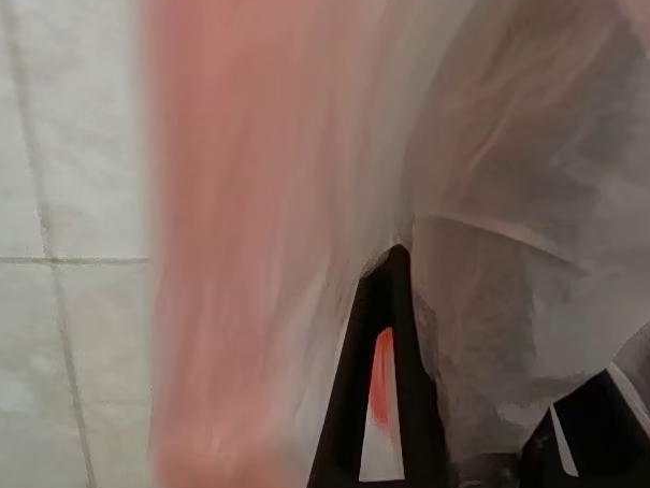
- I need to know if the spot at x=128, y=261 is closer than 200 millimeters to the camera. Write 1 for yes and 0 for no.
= 0
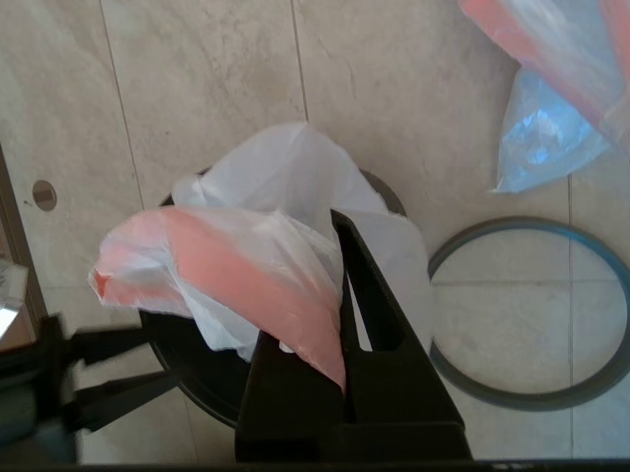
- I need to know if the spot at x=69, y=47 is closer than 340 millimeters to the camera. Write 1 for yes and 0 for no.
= 0
